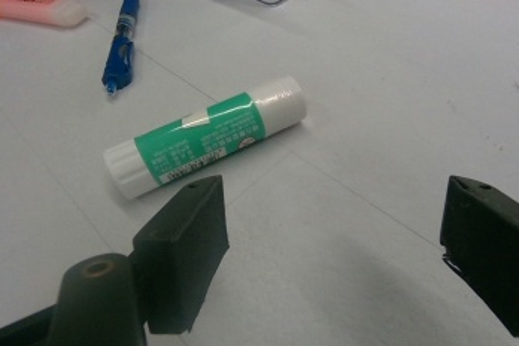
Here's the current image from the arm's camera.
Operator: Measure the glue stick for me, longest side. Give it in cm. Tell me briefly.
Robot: About 9.6 cm, I think.
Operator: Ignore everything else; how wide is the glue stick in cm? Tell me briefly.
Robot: Maybe 2.4 cm.
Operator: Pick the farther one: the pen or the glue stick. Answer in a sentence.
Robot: The pen is farther.
